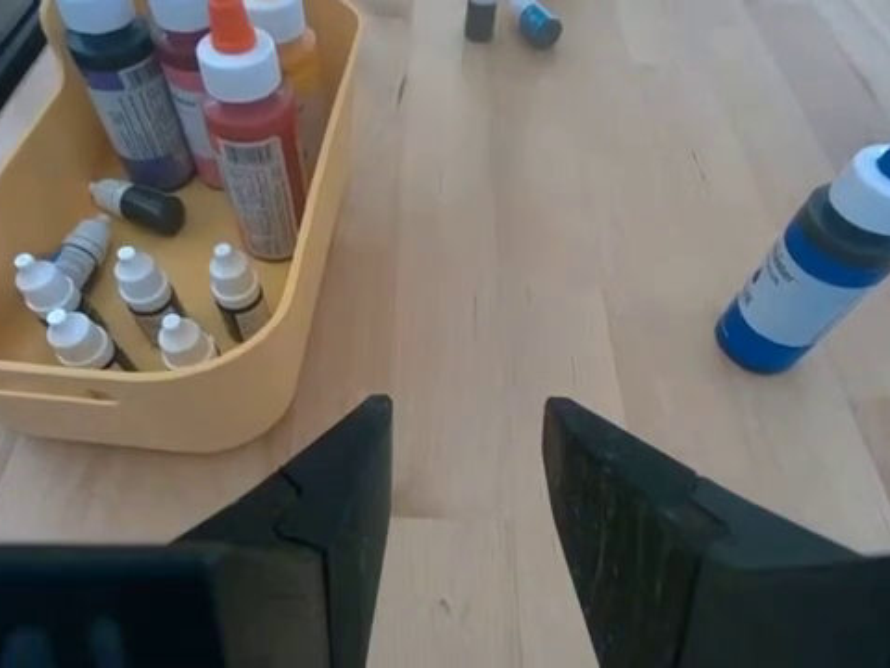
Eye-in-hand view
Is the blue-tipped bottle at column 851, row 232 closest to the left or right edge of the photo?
right

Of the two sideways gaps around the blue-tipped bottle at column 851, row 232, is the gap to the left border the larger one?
yes

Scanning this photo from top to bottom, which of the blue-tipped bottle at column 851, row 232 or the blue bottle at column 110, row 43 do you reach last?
the blue-tipped bottle

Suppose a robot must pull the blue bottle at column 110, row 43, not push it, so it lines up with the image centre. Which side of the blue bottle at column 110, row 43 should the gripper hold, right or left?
right

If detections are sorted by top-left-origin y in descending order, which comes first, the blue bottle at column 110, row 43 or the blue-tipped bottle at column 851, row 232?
the blue-tipped bottle

